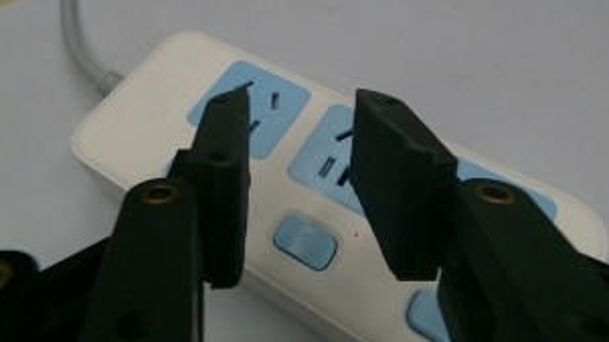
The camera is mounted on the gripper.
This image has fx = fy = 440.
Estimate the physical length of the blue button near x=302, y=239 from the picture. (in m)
0.018 metres.
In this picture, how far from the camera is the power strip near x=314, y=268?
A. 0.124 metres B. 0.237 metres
A. 0.124 metres
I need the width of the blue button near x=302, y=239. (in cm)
1.1 centimetres.
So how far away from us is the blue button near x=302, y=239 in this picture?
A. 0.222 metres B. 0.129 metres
B. 0.129 metres
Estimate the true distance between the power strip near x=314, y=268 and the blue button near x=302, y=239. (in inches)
0.3 inches.
